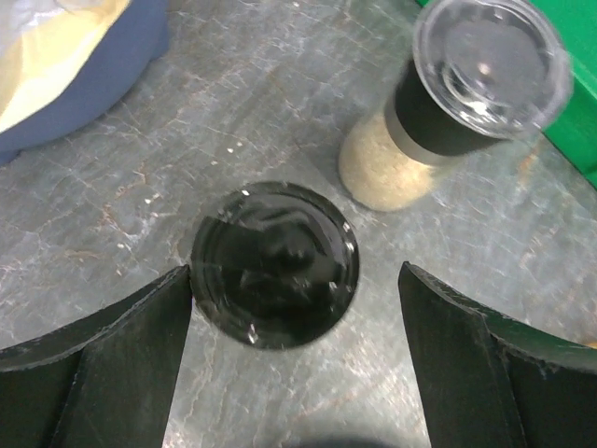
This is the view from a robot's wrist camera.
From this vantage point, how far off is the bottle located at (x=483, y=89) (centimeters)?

14.2 cm

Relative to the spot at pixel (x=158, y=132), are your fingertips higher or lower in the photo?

lower

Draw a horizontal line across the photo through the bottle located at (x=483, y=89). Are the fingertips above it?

no

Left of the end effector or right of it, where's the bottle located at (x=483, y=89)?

right

